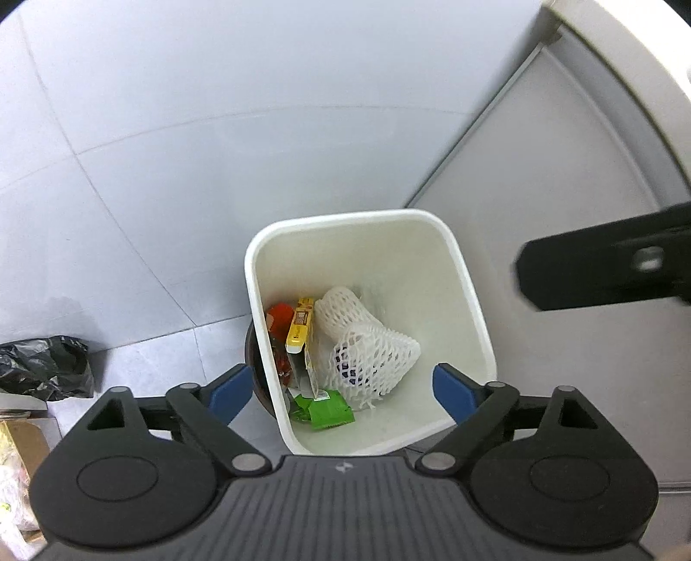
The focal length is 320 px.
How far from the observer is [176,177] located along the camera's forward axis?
0.20 meters

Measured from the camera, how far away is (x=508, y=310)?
276 millimetres

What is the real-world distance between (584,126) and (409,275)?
24.6 centimetres

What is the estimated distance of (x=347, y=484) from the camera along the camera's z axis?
51 millimetres

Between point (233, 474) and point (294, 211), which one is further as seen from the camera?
point (294, 211)

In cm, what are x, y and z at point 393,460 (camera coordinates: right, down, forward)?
(1.0, 3.5, 5.7)

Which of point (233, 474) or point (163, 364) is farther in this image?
point (163, 364)

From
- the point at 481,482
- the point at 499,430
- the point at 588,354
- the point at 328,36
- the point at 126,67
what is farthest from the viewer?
the point at 588,354

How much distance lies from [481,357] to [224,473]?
277mm

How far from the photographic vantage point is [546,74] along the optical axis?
0.16 metres

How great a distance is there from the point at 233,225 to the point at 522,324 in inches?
11.53

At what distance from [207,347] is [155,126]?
49.6 cm

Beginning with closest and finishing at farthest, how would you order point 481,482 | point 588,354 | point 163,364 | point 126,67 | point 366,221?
point 481,482 < point 126,67 < point 588,354 < point 366,221 < point 163,364

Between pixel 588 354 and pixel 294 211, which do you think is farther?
pixel 294 211

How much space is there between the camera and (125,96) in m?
0.12

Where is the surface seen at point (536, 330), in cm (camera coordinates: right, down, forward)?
(17.5, 3.6, 24.7)

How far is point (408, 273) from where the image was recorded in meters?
0.36

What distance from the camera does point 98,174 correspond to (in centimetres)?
15.7

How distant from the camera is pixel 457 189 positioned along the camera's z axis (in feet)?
0.98

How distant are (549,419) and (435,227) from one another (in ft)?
0.86

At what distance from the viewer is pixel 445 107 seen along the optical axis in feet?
0.73

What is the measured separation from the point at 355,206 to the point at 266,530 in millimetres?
334

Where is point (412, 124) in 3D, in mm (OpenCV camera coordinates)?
(58, -138, 233)
